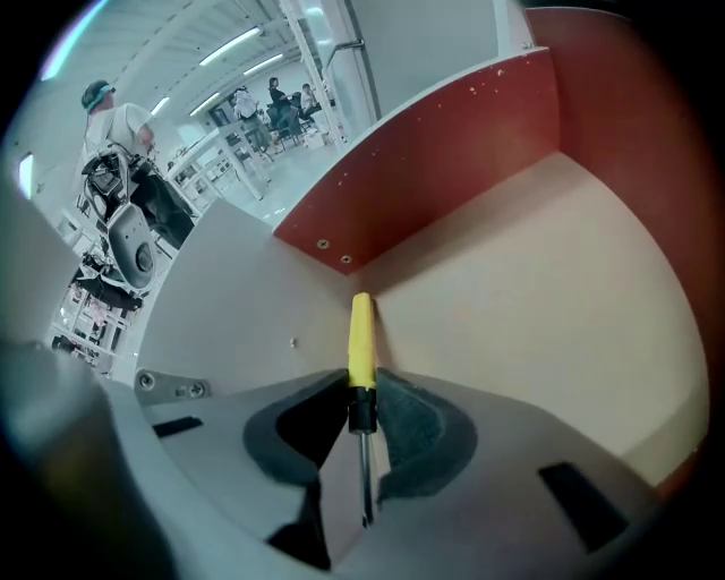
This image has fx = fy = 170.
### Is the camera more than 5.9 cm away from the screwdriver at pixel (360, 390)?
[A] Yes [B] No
[A] Yes

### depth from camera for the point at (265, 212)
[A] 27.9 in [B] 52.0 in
[B] 52.0 in

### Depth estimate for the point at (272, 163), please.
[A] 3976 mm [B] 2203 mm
[B] 2203 mm

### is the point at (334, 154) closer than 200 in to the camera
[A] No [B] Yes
[B] Yes

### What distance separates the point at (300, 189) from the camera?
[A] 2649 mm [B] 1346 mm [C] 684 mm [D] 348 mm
[B] 1346 mm

